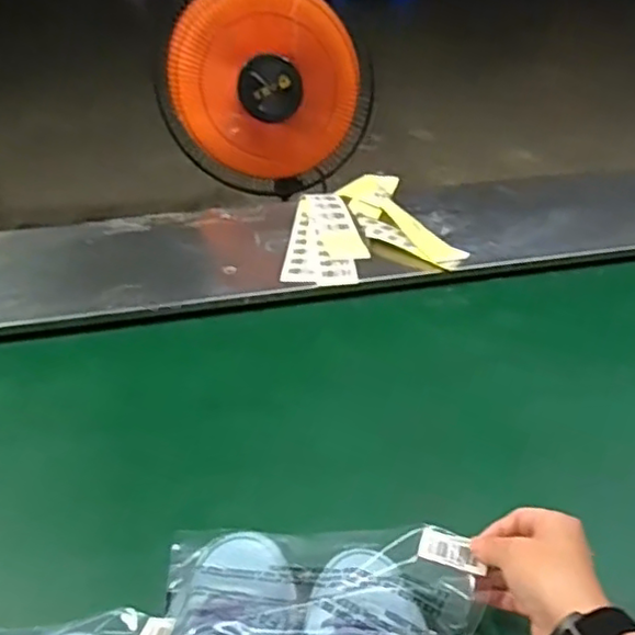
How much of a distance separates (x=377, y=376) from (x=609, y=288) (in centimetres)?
34.3

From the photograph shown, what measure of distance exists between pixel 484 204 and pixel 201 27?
1.552 ft

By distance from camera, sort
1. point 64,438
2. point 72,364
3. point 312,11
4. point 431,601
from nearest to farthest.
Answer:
point 431,601 < point 64,438 < point 72,364 < point 312,11

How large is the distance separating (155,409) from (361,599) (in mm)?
347

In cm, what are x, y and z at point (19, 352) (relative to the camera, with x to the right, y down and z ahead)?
(-32.0, 4.4, 81.3)

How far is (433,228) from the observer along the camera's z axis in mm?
961

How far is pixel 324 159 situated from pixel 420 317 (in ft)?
1.41

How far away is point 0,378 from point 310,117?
60.1 centimetres

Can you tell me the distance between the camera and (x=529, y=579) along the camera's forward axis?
409 millimetres

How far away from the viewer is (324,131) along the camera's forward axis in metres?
1.15

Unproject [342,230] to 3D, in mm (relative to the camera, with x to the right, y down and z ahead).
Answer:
(41, -112, 966)

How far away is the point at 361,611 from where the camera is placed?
451 mm

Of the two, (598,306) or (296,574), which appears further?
(598,306)

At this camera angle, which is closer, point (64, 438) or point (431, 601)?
point (431, 601)

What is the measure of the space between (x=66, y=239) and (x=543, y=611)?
2.697 ft

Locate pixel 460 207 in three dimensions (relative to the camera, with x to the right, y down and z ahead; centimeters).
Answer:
(21.5, -15.6, 102.7)

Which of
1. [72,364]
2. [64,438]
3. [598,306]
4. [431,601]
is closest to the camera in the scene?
[431,601]

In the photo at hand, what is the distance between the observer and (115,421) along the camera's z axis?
2.324 ft

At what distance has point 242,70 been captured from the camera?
1069 mm

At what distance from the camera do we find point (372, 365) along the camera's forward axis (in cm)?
80.9

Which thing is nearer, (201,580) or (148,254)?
(201,580)

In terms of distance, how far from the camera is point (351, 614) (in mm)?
450

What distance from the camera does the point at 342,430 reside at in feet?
2.48
